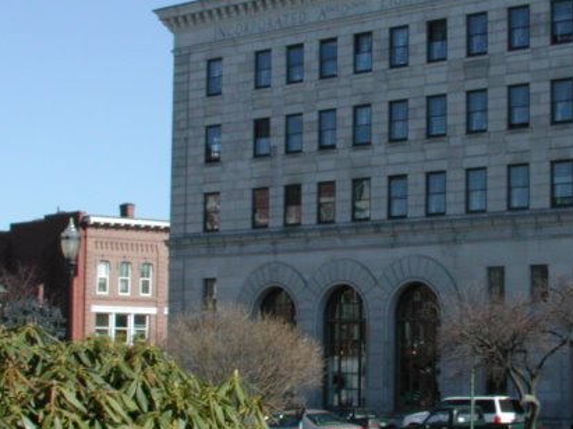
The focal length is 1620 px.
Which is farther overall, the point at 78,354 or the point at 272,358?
the point at 272,358

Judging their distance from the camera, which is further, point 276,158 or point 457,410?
point 276,158

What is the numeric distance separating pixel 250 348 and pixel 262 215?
22.2m

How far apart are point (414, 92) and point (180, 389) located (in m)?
63.1

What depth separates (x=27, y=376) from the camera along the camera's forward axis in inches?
350

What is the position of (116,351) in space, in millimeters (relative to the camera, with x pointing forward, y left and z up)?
(9666, 997, -809)

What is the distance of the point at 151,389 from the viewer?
29.2 ft

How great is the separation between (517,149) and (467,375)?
970cm

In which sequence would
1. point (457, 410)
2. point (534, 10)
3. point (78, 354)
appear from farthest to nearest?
1. point (534, 10)
2. point (457, 410)
3. point (78, 354)

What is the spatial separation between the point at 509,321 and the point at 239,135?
2618cm

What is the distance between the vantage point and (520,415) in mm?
57545

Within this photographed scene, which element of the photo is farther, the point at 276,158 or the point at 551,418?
the point at 276,158

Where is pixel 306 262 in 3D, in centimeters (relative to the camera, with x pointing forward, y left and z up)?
(7582, -92, -224)

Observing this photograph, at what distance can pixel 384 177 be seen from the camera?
239 feet

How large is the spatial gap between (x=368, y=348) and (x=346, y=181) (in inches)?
307

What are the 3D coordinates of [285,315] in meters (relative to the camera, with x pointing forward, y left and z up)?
(77.28, 0.05, -4.80)

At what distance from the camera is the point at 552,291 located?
59205 millimetres

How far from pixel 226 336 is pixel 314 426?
595 centimetres

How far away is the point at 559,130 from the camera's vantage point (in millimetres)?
65913

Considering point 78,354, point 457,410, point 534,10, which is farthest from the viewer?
point 534,10

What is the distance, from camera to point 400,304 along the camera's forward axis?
72.1m

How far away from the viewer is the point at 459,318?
196ft

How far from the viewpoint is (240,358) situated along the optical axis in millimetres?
56621
